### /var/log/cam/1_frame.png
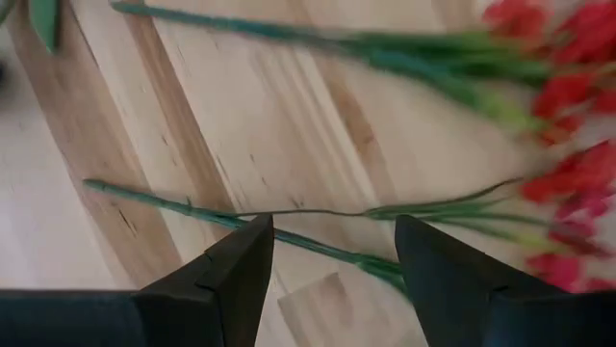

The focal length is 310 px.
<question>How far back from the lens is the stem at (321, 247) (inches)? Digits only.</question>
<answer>7.8</answer>
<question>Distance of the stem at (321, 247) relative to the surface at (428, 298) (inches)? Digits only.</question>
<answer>4.6</answer>
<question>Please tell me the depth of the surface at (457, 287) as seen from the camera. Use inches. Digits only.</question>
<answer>2.8</answer>
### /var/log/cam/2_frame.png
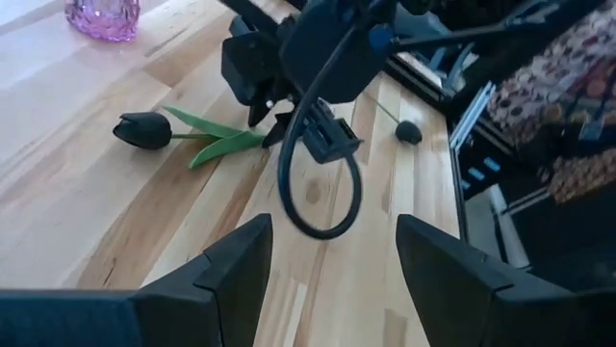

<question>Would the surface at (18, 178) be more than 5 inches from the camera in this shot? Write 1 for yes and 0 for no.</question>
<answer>1</answer>
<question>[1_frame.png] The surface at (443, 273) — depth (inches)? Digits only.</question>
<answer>2.9</answer>
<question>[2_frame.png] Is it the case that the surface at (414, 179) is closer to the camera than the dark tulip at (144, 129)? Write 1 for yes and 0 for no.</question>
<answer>0</answer>
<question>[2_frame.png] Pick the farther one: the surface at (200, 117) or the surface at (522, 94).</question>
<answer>surface at (522, 94)</answer>
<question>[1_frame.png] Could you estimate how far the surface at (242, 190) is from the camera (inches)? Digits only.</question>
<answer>7.8</answer>
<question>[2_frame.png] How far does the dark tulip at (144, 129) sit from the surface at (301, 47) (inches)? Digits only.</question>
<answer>6.3</answer>
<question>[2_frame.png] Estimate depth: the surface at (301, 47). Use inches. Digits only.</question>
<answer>7.5</answer>
